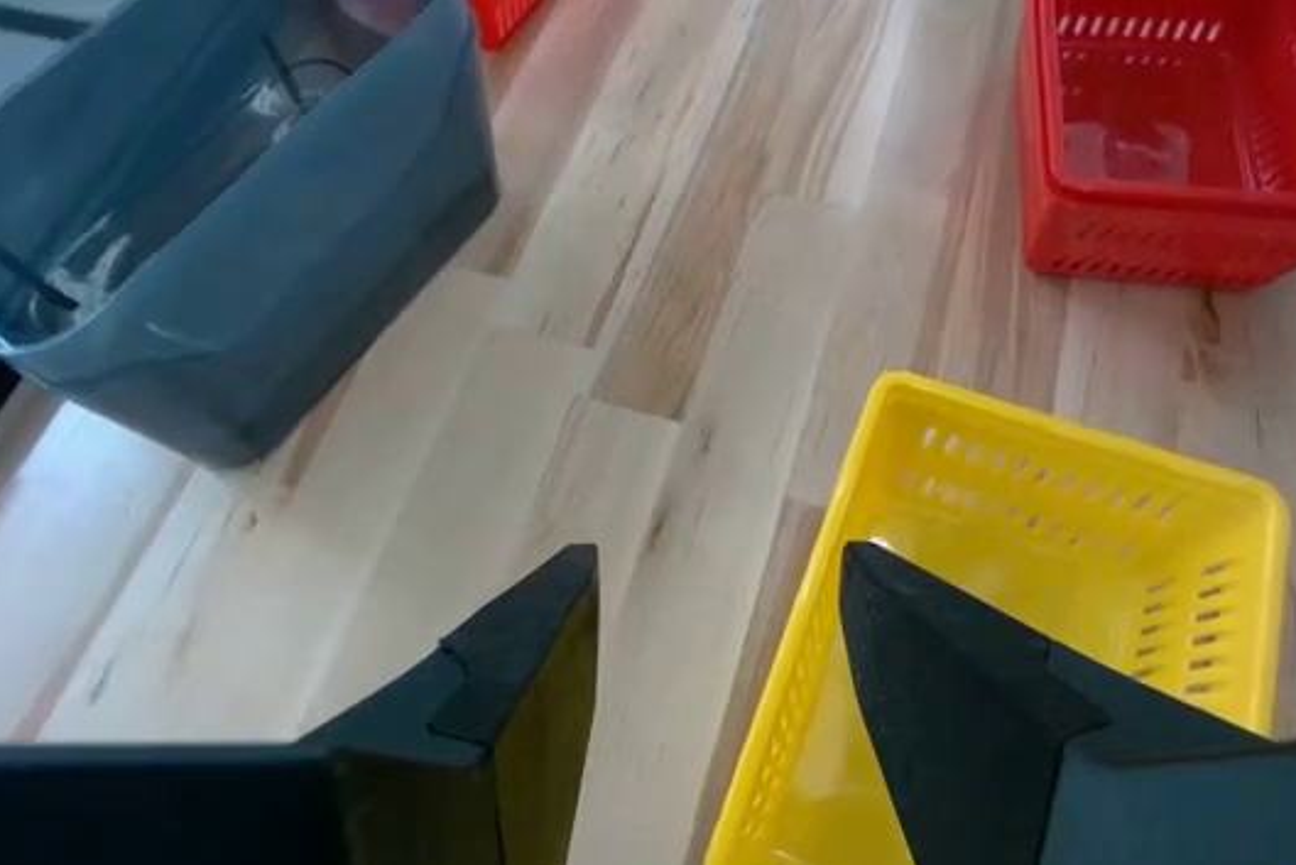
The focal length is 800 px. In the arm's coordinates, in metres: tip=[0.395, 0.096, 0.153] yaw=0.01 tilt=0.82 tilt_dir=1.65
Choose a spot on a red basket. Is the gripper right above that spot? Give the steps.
Red basket: at (1221, 158)
Spot straight below the gripper: (728, 735)
Gap right in the picture ≈ 0.216 m
Gap up in the picture ≈ 0.225 m
Picture right, in the arm's axes = (cos(yaw), sin(yaw)) = (cos(0.01), sin(0.01)) = (1.000, 0.010)
Picture up, in the arm's axes = (-sin(yaw), cos(yaw)) = (-0.010, 1.000)
Move = gap right * picture right + gap up * picture up = 0.216 * (1.000, 0.010) + 0.225 * (-0.010, 1.000) = (0.214, 0.227) m
New position = tip + move = (0.395, 0.096) + (0.214, 0.227) = (0.609, 0.323) m
Distance to move = sqrt(0.214^2 + 0.227^2) = 0.312 m
Lined up (within 0.02 m)? 0.312 >= 0.02, so no
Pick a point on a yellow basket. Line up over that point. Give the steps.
Yellow basket: at (1111, 537)
Spot straight below the gripper: (728, 735)
Gap right in the picture ≈ 0.124 m
Gap up in the picture ≈ 0.055 m
Picture right, in the arm's axes = (cos(yaw), sin(yaw)) = (cos(0.01), sin(0.01)) = (1.000, 0.010)
Picture up, in the arm's axes = (-sin(yaw), cos(yaw)) = (-0.010, 1.000)
Move = gap right * picture right + gap up * picture up = 0.124 * (1.000, 0.010) + 0.055 * (-0.010, 1.000) = (0.123, 0.056) m
New position = tip + move = (0.395, 0.096) + (0.123, 0.056) = (0.518, 0.152) m
Distance to move = sqrt(0.123^2 + 0.056^2) = 0.135 m
Lined up before the move (within 0.02 m)? 0.135 >= 0.02, so no
